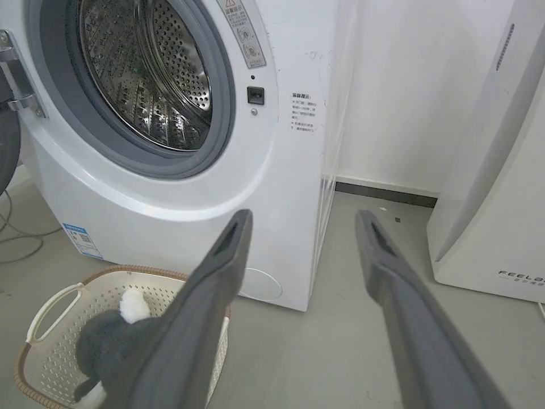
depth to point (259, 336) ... 24 inches
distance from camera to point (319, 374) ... 21 inches
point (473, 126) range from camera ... 22 inches
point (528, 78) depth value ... 15 inches
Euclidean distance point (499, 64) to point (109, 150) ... 28 inches
